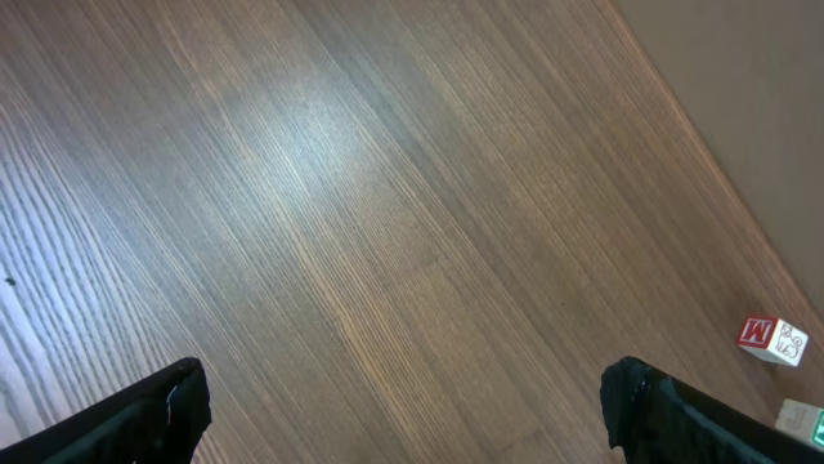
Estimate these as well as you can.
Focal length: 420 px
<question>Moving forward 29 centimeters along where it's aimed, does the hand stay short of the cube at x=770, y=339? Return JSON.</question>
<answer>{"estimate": false}</answer>
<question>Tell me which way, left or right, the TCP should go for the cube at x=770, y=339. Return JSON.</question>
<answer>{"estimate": "right"}</answer>
